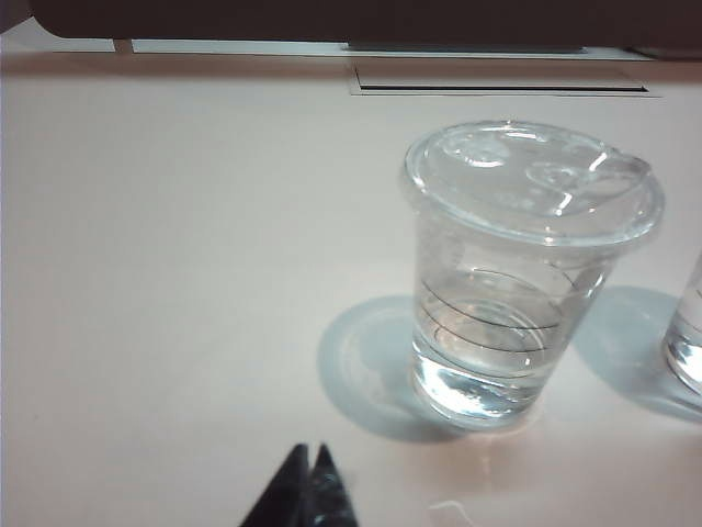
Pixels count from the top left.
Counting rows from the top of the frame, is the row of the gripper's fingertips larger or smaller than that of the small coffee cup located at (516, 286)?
The row number is larger for the gripper's fingertips.
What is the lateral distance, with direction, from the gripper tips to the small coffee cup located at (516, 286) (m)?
0.065m to the right to line up with the small coffee cup located at (516, 286).
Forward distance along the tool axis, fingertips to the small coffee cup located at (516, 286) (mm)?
The small coffee cup located at (516, 286) is 90mm ahead.
